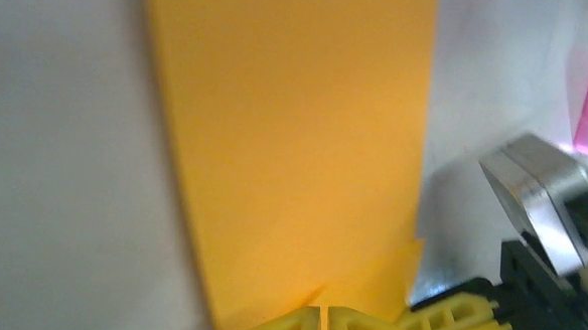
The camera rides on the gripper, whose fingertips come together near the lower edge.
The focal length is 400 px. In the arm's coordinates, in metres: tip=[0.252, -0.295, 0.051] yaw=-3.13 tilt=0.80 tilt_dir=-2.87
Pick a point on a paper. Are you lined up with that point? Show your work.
Paper: pixel (297, 130)
Going straight down, the gripper lands at: (241, 276)
Gap right in the image: about 0.022 m
Gap up in the image: about 0.042 m
Image right, in the arm's axes = (cos(yaw), sin(yaw)) = (cos(-3.13), sin(-3.13)) = (-1.000, -0.012)
Image up, in the arm's axes = (-sin(yaw), cos(yaw)) = (0.012, -1.000)
Move = gap right * image right + gap up * image up = 0.022 * (-1.000, -0.012) + 0.042 * (0.012, -1.000) = (-0.021, -0.042) m
New position = tip + move = (0.252, -0.295) + (-0.021, -0.042) = (0.231, -0.337) m
Distance to move = sqrt((-0.021)^2 + (-0.042)^2) = 0.047 m
Lined up (within 0.02 m)? 0.047 >= 0.02, so no
